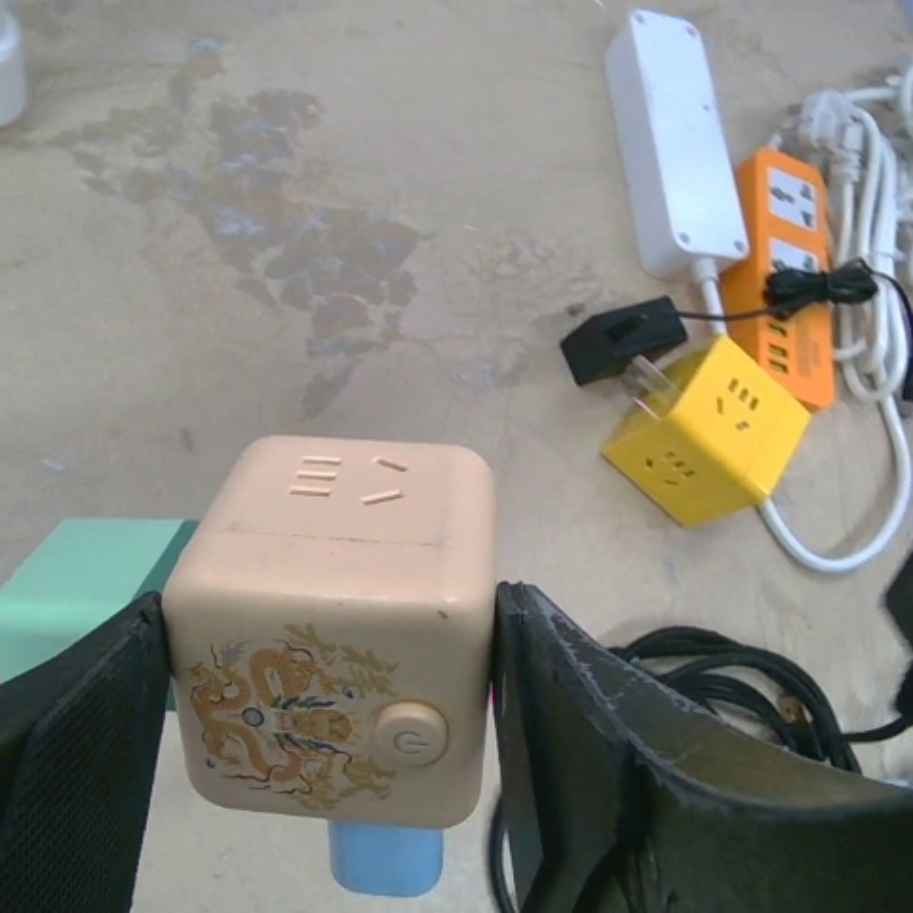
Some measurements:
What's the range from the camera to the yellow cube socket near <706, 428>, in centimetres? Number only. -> 35.2
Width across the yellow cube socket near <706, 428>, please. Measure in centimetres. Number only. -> 7.6
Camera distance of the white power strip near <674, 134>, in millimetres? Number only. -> 445
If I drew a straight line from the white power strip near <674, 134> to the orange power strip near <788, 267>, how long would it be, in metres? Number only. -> 0.095
